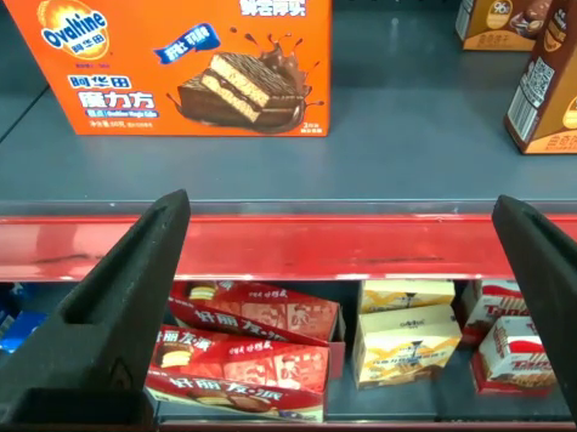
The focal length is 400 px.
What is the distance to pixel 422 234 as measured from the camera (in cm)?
23.3

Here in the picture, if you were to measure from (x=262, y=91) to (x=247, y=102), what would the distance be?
0.014 m

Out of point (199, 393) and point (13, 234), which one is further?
point (199, 393)

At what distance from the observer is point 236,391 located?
52.1 cm

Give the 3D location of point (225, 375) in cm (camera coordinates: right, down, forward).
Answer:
(-7.9, 20.1, 50.8)

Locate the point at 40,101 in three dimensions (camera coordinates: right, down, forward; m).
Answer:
(-0.202, -0.094, 0.339)

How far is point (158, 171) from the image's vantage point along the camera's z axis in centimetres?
27.8

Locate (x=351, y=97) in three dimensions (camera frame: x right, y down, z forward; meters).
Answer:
(0.052, -0.098, 0.326)

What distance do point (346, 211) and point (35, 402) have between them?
0.642 feet

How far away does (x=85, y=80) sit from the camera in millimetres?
283

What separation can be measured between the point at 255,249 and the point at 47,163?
16.5cm

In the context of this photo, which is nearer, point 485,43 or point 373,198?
point 373,198

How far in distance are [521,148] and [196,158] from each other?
0.223m

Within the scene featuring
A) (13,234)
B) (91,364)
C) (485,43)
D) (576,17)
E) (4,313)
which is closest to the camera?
(91,364)

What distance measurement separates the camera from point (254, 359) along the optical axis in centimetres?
51.5

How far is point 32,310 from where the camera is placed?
0.648m

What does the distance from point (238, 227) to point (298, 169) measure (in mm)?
59

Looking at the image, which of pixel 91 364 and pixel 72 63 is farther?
pixel 72 63

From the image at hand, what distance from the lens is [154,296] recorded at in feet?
0.308

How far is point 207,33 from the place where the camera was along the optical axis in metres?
0.253

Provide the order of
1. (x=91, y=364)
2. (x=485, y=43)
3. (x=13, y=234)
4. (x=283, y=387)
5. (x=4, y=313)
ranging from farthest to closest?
(x=4, y=313)
(x=283, y=387)
(x=485, y=43)
(x=13, y=234)
(x=91, y=364)

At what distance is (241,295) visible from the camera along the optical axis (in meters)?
0.563

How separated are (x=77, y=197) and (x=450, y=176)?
0.241m
